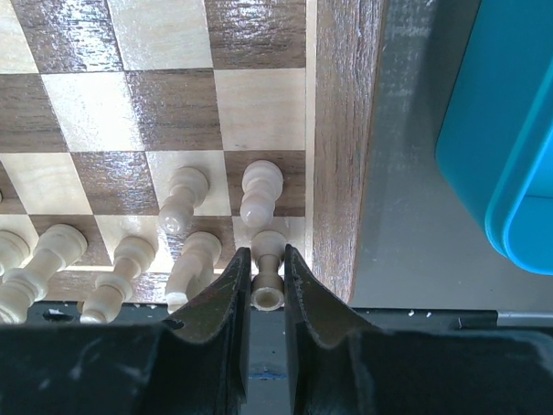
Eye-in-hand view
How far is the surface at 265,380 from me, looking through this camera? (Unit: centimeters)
24.7 cm or so.
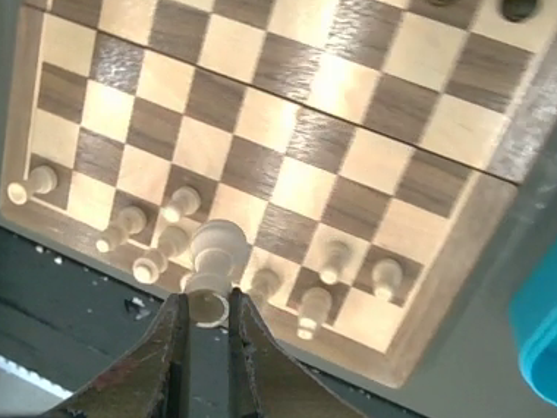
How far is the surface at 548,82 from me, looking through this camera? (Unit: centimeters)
27.6 cm or so.
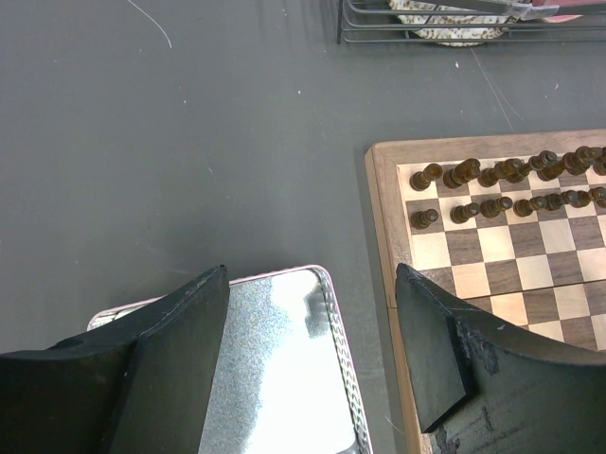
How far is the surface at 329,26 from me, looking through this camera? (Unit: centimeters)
36.6 cm or so.
